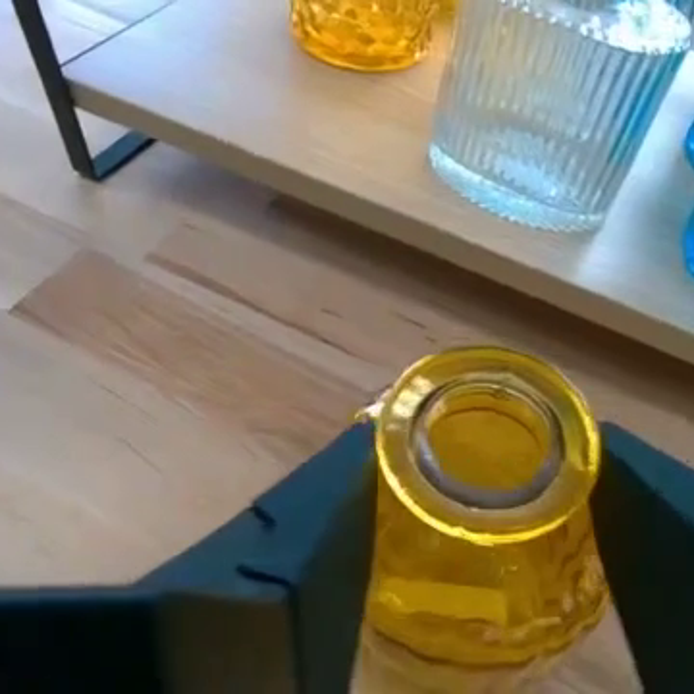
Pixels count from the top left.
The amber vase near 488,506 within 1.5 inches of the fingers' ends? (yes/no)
yes
